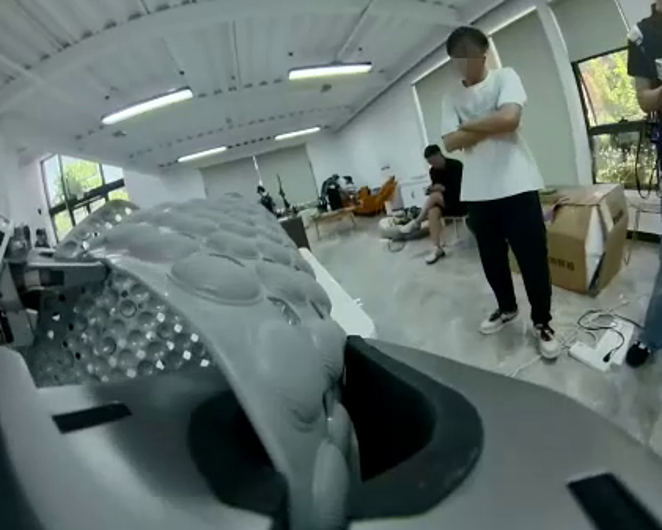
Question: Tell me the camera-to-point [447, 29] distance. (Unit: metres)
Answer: Roughly 1.97 meters

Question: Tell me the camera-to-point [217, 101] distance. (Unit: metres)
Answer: Roughly 2.93 meters

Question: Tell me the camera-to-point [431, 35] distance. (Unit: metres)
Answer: Roughly 2.22 meters

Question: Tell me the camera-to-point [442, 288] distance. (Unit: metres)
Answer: Roughly 1.92 meters

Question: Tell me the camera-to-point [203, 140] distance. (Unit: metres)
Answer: Roughly 4.12 meters

